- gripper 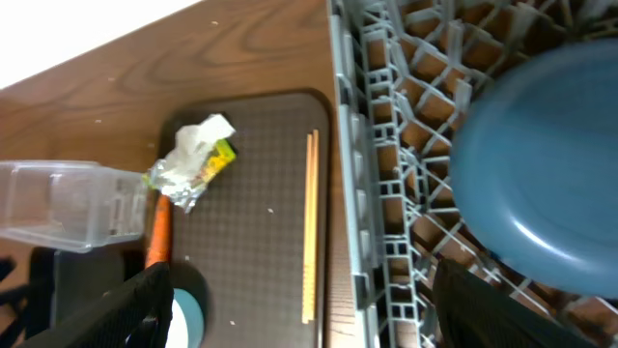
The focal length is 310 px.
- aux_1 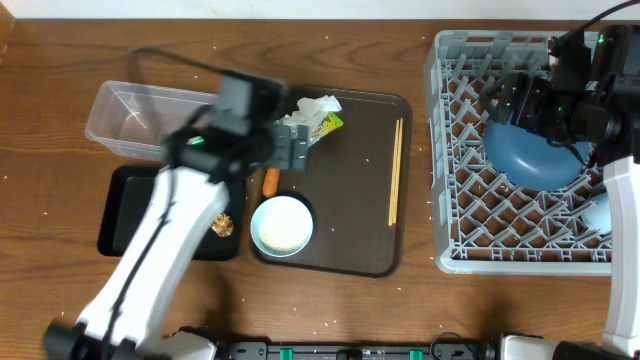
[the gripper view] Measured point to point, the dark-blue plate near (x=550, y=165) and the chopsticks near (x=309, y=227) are 26.1 cm apart.
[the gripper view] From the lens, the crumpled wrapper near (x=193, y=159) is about 47.1 cm away.
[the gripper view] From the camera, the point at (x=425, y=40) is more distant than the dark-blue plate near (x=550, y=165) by 14.0 cm.
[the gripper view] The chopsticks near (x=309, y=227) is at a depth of 40.3 cm.
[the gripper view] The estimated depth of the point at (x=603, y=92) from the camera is 21.2 cm.
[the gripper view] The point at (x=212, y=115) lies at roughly 48.1 cm from the camera.
